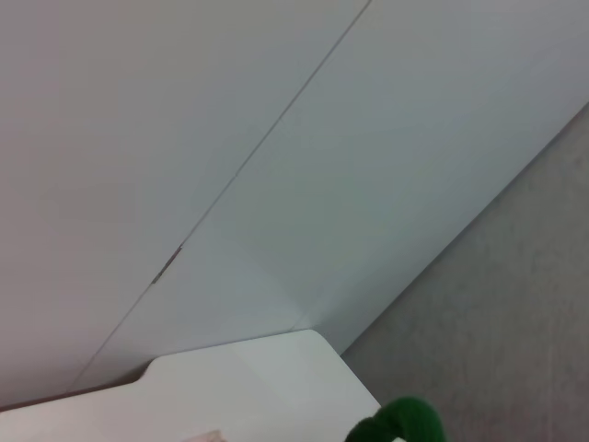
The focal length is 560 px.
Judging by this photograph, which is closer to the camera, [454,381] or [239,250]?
[239,250]

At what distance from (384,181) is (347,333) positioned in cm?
51.8

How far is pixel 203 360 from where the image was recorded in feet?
2.146

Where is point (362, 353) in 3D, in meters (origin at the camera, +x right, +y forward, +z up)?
(0.161, 1.228, -0.284)

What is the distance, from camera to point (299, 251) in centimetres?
64.9

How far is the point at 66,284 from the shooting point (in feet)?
1.360

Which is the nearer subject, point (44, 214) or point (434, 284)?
point (44, 214)

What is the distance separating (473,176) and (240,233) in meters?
0.491

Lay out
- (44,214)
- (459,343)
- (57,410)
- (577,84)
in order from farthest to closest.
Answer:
(459,343)
(577,84)
(57,410)
(44,214)

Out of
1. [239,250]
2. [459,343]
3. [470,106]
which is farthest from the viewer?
[459,343]

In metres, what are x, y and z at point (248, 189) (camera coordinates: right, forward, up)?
(-0.034, 0.480, 0.029)

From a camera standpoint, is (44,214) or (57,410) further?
(57,410)

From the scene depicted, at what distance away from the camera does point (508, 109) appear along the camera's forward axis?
0.754 meters

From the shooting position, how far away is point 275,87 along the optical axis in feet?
1.331

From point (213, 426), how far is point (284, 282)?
0.190m

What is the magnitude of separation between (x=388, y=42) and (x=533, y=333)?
2.554ft

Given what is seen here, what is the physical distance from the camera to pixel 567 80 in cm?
83.3

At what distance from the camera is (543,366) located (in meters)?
1.035

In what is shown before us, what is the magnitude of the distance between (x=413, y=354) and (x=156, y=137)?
0.932 m

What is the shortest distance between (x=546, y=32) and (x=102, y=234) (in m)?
0.546

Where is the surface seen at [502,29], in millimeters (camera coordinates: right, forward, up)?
(218, 575, 197)

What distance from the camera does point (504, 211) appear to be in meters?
1.076

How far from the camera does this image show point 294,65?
0.402 meters
